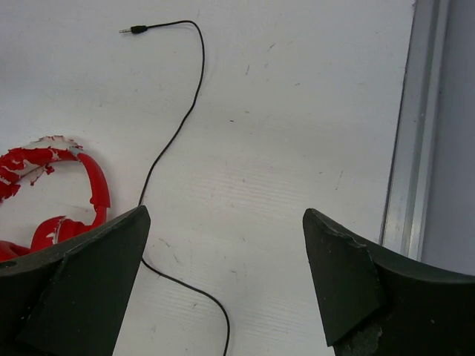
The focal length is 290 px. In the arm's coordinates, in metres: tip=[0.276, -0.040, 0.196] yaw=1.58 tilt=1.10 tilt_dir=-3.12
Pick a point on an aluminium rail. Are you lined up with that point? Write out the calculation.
Aluminium rail: at (415, 147)
Where the gripper would land if it went straight down: (238, 230)
Error right in the image ≈ 0.207 m
Error up in the image ≈ 0.095 m
Image right, in the arm's axes = (cos(yaw), sin(yaw)) = (cos(1.58), sin(1.58)) = (-0.009, 1.000)
Image up, in the arm's axes = (-sin(yaw), cos(yaw)) = (-1.000, -0.009)
Move = error right * image right + error up * image up = 0.207 * (-0.009, 1.000) + 0.095 * (-1.000, -0.009) = (-0.097, 0.206) m
New position = tip + move = (0.276, -0.040) + (-0.097, 0.206) = (0.179, 0.166) m
Length of the move = sqrt((-0.097)^2 + 0.206^2) = 0.228 m
Lined up (within 0.02 m)? 0.228 >= 0.02, so no
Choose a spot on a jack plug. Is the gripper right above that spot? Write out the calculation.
Jack plug: at (133, 30)
Where the gripper would land if it went straight down: (238, 230)
Error right in the image ≈ -0.136 m
Error up in the image ≈ 0.251 m
Image right, in the arm's axes = (cos(yaw), sin(yaw)) = (cos(1.58), sin(1.58)) = (-0.009, 1.000)
Image up, in the arm's axes = (-sin(yaw), cos(yaw)) = (-1.000, -0.009)
Move = error right * image right + error up * image up = -0.136 * (-0.009, 1.000) + 0.251 * (-1.000, -0.009) = (-0.250, -0.138) m
New position = tip + move = (0.276, -0.040) + (-0.250, -0.138) = (0.026, -0.178) m
Length of the move = sqrt((-0.250)^2 + (-0.138)^2) = 0.286 m
Lined up (within 0.02 m)? 0.286 >= 0.02, so no
